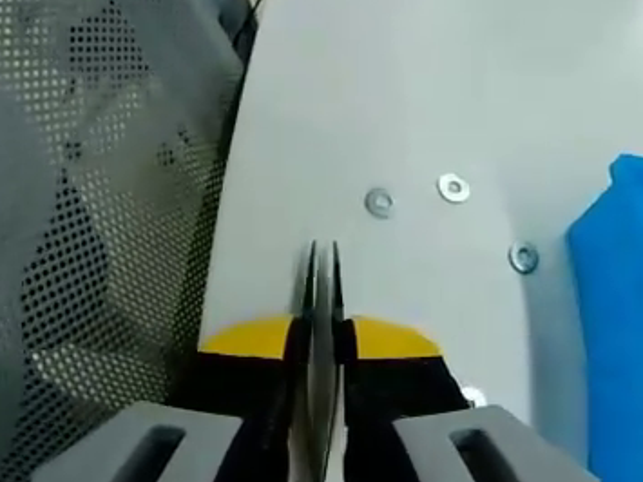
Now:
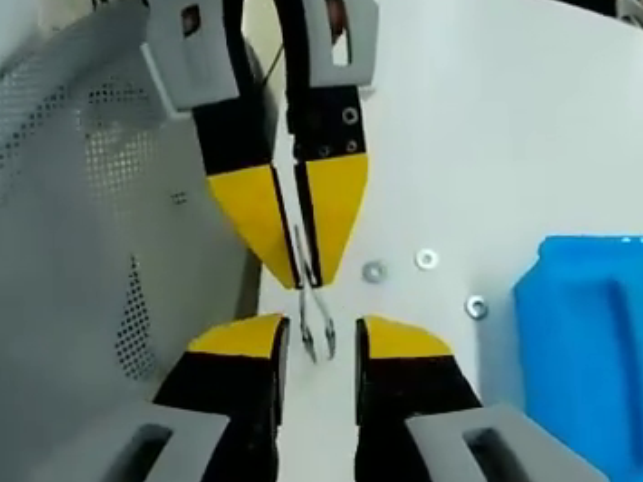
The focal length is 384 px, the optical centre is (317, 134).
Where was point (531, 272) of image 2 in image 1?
[597, 204]
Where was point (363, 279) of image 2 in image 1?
[367, 212]
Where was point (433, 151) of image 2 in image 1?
[453, 63]
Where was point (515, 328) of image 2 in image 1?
[572, 280]
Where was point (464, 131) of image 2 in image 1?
[487, 47]
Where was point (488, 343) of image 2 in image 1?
[540, 305]
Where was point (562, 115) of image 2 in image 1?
[592, 47]
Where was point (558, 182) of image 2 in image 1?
[599, 112]
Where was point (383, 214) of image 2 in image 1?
[393, 129]
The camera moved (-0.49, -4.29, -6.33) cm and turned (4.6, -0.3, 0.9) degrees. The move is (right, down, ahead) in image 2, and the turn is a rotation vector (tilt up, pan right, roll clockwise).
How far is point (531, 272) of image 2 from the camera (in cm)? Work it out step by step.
In image 1: (597, 204)
Lens distortion: too large to triangulate
Depth by eye ≈ 19.6 cm
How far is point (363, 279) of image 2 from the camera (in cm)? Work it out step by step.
In image 1: (367, 212)
Lens distortion: too large to triangulate
Depth by eye ≈ 22.0 cm
